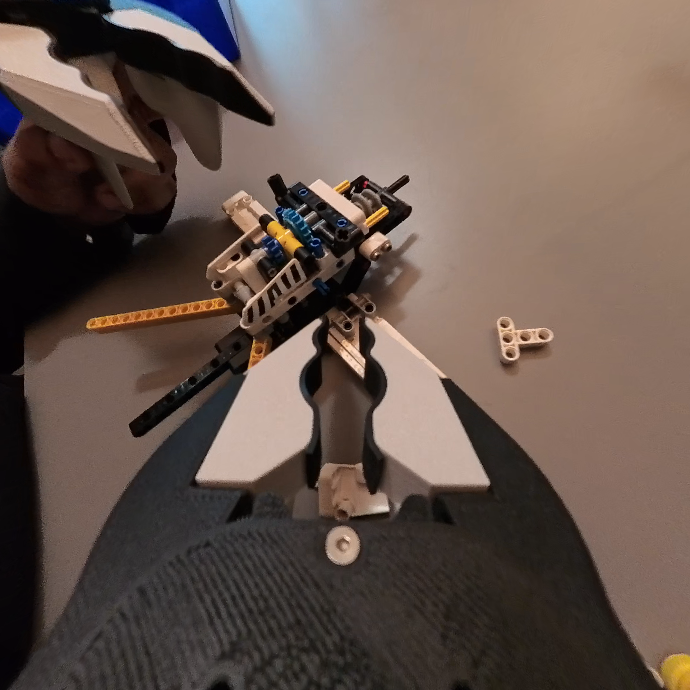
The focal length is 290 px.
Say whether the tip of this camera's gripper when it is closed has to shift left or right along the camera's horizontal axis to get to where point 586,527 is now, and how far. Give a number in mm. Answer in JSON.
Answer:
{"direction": "right", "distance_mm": 102}

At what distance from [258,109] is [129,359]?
0.635ft

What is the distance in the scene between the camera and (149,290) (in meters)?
0.24

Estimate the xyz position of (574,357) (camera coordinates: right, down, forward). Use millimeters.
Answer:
(114, 6, 143)

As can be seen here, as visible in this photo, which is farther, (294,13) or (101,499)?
(294,13)

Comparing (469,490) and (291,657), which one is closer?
(291,657)

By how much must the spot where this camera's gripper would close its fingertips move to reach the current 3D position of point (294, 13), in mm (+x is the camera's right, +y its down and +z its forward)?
(-53, -335, 153)

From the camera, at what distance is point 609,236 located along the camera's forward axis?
15.6 centimetres

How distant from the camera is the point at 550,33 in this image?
0.681ft

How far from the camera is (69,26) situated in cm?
14.0

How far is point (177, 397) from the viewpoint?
0.17m

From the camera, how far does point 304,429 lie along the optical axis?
0.248 ft

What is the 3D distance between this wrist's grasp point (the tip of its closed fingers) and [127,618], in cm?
12.7

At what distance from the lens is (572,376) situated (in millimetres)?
141

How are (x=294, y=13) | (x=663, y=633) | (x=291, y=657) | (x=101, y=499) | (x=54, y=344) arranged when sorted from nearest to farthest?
1. (x=291, y=657)
2. (x=663, y=633)
3. (x=101, y=499)
4. (x=54, y=344)
5. (x=294, y=13)

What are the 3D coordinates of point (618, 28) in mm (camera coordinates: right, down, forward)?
(183, -211, 193)

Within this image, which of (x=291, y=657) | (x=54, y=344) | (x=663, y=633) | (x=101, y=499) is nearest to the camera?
(x=291, y=657)

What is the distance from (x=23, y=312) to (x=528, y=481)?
0.38 m

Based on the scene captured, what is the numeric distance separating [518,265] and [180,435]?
0.18 metres

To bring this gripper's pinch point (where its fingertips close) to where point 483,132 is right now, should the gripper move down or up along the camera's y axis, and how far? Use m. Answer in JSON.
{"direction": "up", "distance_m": 0.131}

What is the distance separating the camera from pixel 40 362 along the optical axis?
247mm

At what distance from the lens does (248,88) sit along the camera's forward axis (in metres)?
0.13

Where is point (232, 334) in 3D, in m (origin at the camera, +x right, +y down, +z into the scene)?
(-0.068, -0.007, 0.176)

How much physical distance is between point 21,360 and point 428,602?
0.40 meters

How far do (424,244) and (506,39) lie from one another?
18.2 cm

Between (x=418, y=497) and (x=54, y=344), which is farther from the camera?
(x=54, y=344)

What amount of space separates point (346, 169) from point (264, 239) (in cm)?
12.4
